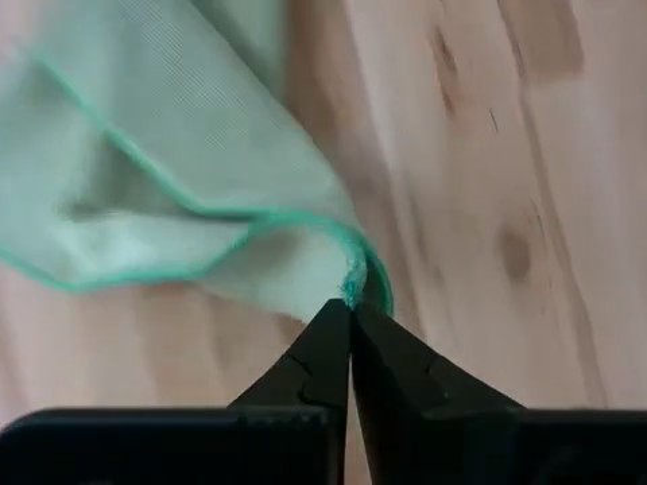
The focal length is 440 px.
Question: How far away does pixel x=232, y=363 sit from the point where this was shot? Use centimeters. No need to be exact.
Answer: Approx. 28 cm.

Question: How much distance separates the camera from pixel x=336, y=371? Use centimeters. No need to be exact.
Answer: Approx. 7 cm.

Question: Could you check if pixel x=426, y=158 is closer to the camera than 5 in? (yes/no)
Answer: No.

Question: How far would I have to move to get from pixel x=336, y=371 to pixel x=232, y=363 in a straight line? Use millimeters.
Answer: Approx. 222 mm.

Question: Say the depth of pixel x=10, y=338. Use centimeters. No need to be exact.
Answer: Approx. 28 cm.

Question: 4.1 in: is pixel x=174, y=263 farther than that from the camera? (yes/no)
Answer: Yes.

